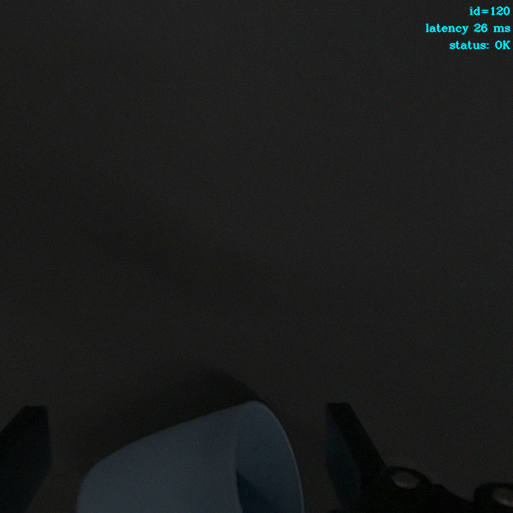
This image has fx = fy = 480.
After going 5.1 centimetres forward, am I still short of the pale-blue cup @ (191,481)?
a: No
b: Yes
a

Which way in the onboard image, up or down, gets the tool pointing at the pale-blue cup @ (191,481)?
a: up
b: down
b

